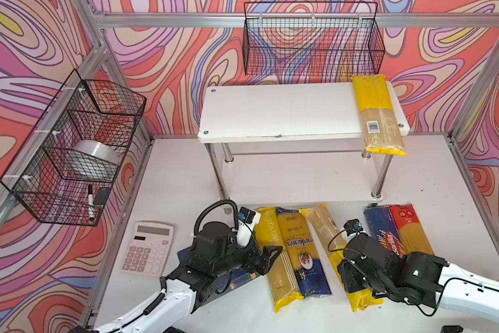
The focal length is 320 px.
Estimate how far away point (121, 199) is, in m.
1.087
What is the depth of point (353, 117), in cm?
79.6
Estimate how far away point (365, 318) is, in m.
0.824
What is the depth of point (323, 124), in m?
0.771
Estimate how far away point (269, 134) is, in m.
0.749
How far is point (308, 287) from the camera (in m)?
0.847
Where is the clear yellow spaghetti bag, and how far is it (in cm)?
(381, 129), 72.7 cm
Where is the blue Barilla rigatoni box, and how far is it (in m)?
(241, 274), 0.821 m
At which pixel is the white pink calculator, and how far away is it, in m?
(147, 254), 0.904 m
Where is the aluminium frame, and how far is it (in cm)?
(110, 20), 90.6 cm
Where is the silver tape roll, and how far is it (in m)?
(94, 147), 0.754 m
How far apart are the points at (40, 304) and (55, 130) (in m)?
0.393
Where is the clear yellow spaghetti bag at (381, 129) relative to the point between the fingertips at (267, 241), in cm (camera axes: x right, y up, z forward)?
26.4, 27.9, -12.0
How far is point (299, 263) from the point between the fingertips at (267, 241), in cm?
11.5
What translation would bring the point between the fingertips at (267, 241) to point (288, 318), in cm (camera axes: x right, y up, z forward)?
5.5, -19.1, -2.5
